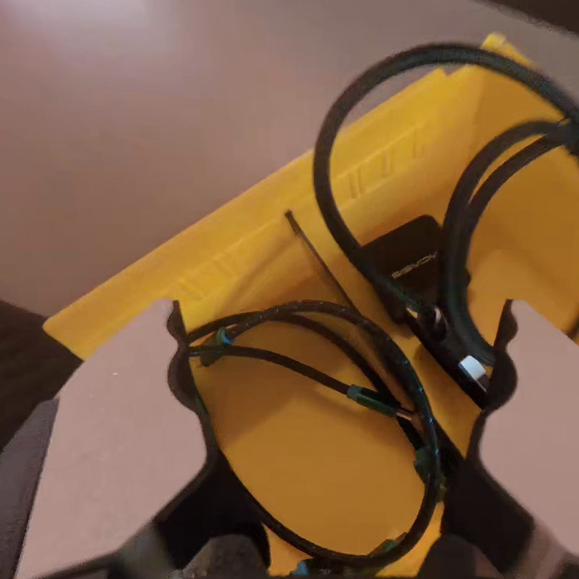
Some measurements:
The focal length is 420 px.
[request] Depth-wise, the surface at (383, 69) or the black switch @ (406, 254): which comes first? Reply in plain English.
[reply] The surface at (383, 69) is the nearer one.
[request] What is the distance between the camera and the surface at (394, 511)? Reply in plain English.
[reply] 24.5 centimetres, roughly.
[request] How far apart are the surface at (43, 12) and the surface at (239, 310) in real space, point to point? Reply in plain English.
[reply] My estimate is 39.0 centimetres.
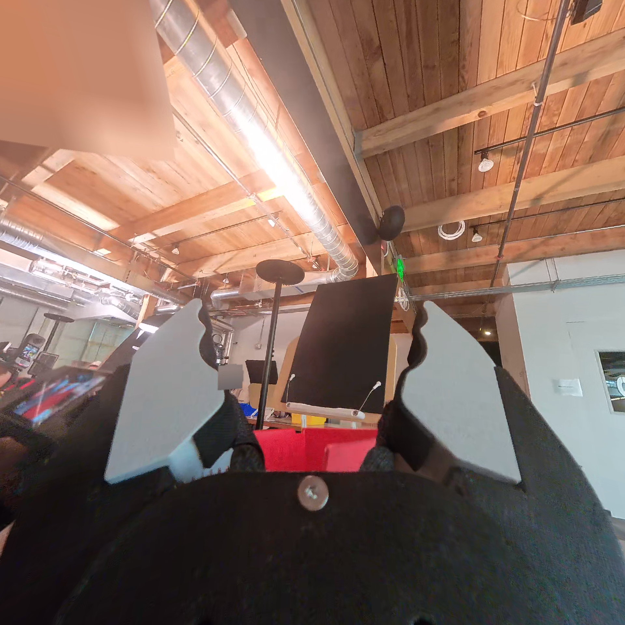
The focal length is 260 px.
[request] Depth-wise, the lit screen @ (57, 395) or the wooden stand @ (287, 372): which comes first? Reply in plain English.
[reply] The lit screen is the nearer one.
[request] What is the distance between the camera and the black pole @ (270, 354)? Reply in plain English.
[reply] 195.7 centimetres, roughly.
[request] How far apart are the wooden stand @ (287, 372) and the surface at (571, 312) in real space, point to point? Reply in plain English.
[reply] My estimate is 491.4 centimetres.
